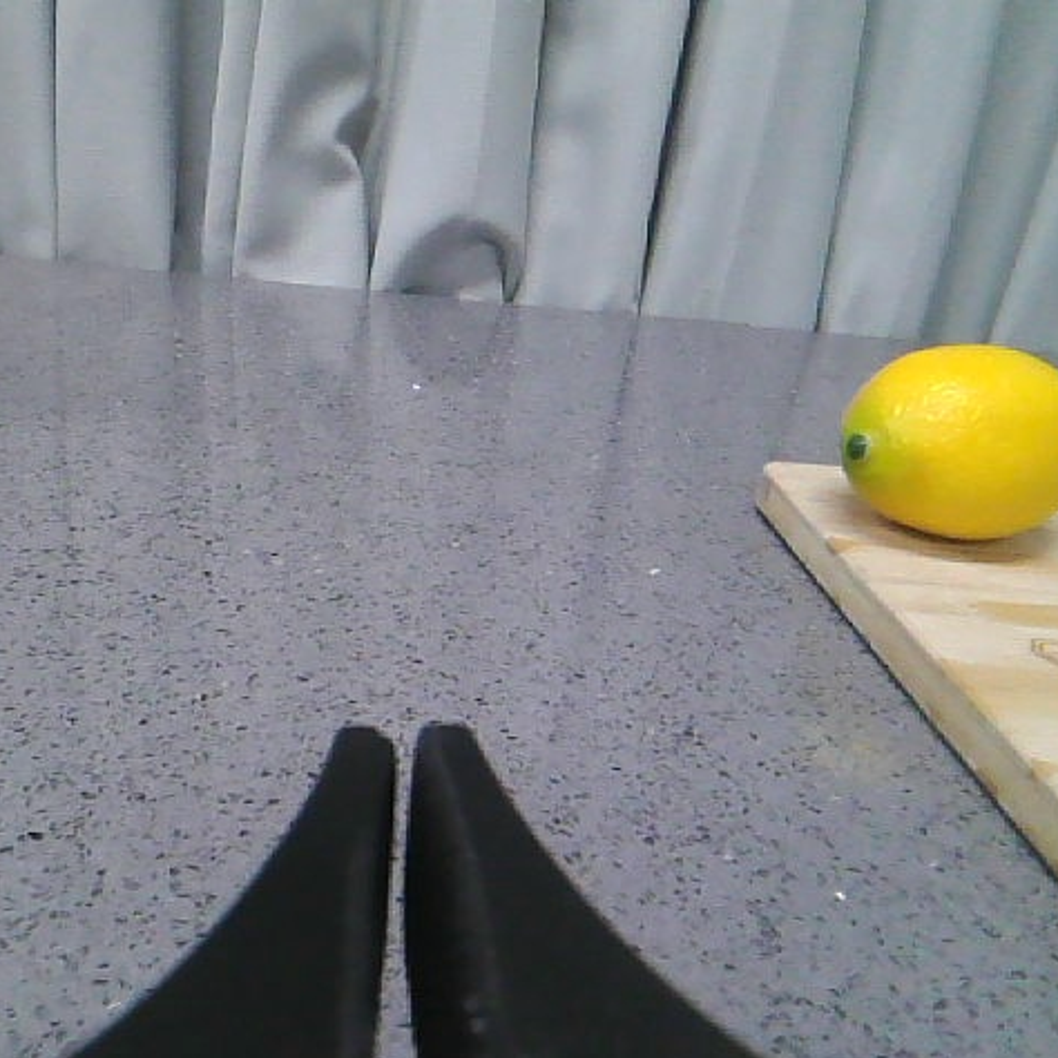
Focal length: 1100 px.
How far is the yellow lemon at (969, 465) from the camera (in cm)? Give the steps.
True span ≈ 6.5 cm
Edges: (969, 344), (969, 541)
Apparent span = 541 - 344 = 197 px
Depth = focal length · true span / apparent span = 1100 · 6.5 / 197 = 36.3 cm
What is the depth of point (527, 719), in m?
0.283
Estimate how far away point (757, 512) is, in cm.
42.9
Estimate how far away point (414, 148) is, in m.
0.691
